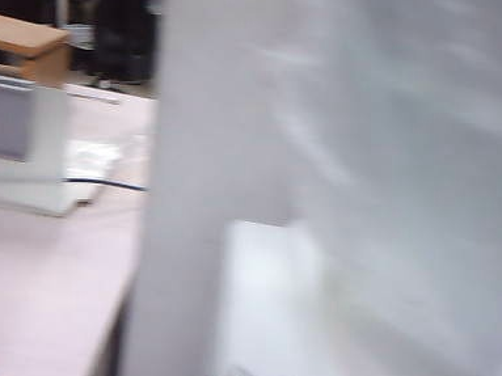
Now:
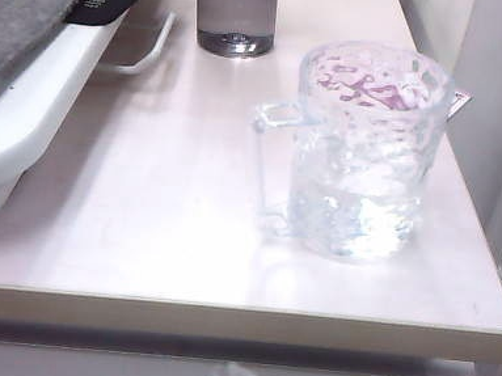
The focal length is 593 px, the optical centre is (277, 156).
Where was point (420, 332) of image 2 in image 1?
out of view
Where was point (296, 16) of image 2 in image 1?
out of view
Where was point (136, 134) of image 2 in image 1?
out of view
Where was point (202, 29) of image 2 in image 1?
out of view
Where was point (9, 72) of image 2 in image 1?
out of view
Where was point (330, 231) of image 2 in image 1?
out of view
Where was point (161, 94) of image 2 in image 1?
out of view
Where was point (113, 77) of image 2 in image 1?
out of view
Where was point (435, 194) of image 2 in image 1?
out of view
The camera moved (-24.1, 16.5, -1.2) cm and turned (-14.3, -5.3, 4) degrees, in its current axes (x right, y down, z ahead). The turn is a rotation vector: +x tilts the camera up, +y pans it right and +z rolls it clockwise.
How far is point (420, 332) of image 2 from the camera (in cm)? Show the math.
Same point in image 1: out of view, so can't triangulate
Depth by eye ≈ 29.6 cm
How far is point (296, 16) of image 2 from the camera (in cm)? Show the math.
Same point in image 1: out of view, so can't triangulate
Depth by eye ≈ 61.8 cm
